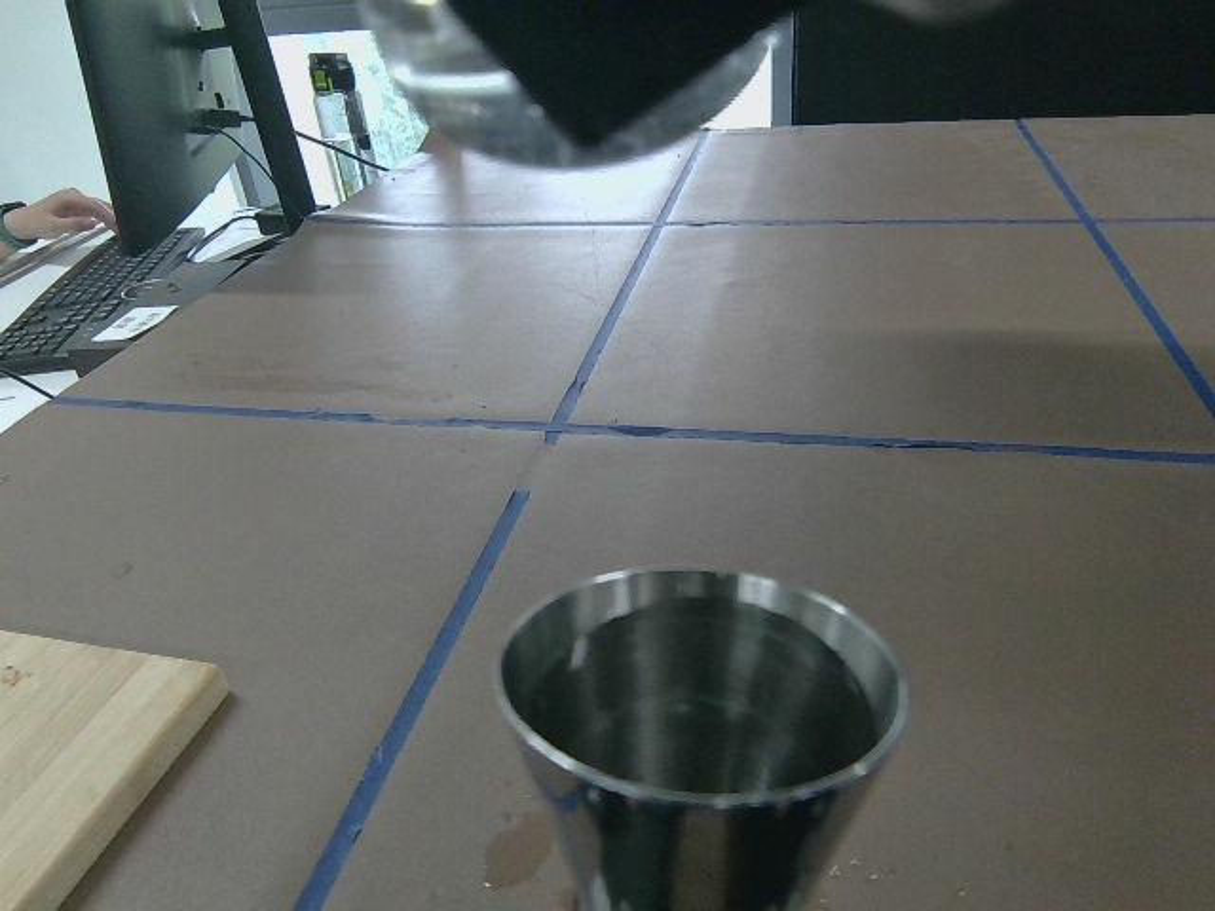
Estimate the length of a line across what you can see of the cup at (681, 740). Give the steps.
Real size ≈ 4.2 cm
Endpoints: (519, 740), (897, 740)
Apparent size = 897 - 519 = 378 px
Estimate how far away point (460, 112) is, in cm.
13.7
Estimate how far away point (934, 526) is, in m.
0.458
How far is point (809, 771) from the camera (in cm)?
12.0
